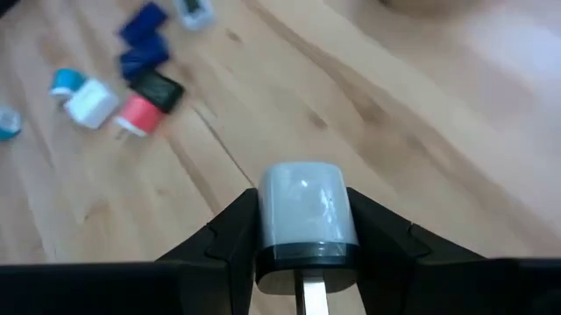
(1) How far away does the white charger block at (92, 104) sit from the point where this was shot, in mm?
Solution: 310 mm or so.
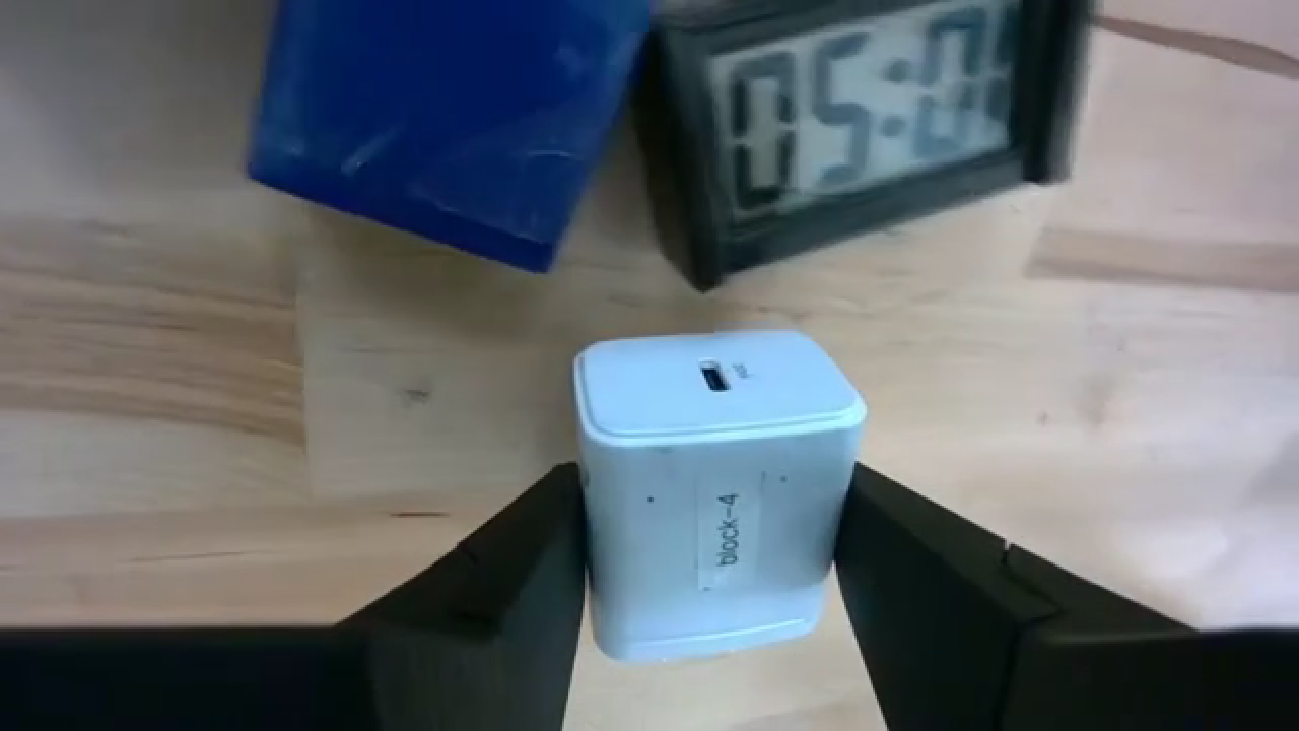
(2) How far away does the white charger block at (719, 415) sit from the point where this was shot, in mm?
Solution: 83 mm or so.
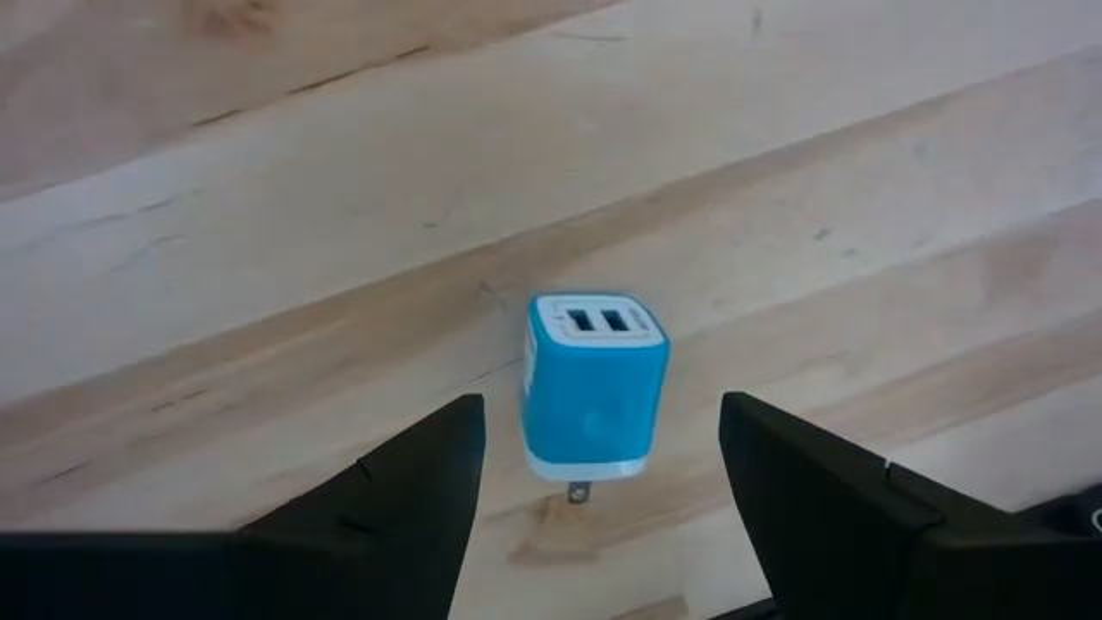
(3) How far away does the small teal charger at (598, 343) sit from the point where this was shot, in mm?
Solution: 120 mm or so.
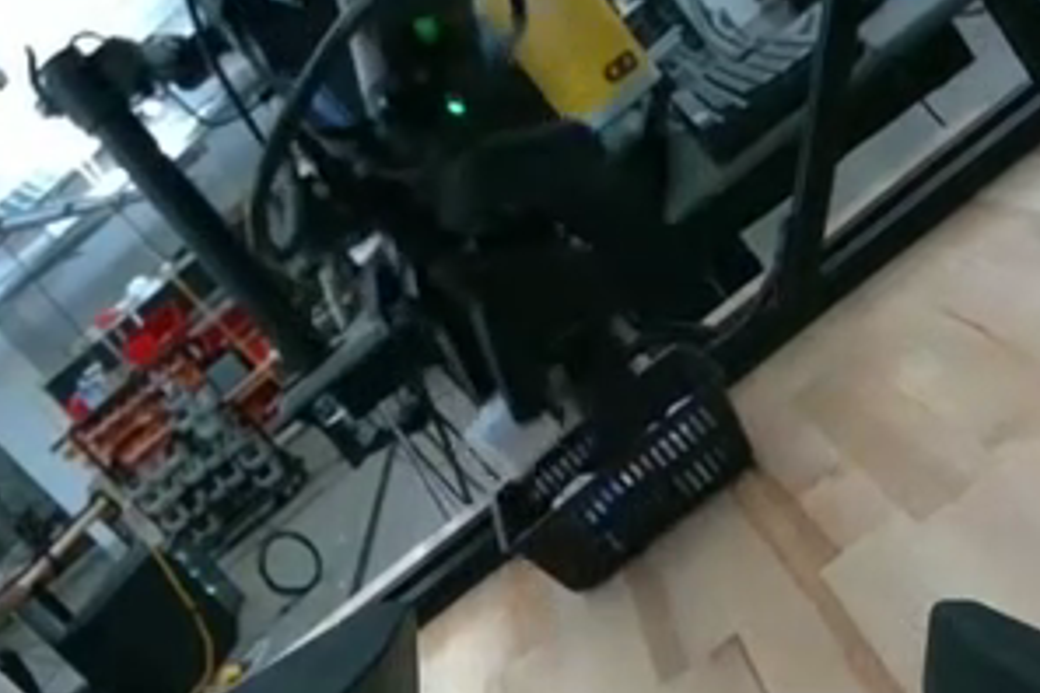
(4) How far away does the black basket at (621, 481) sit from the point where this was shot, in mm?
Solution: 615 mm or so.
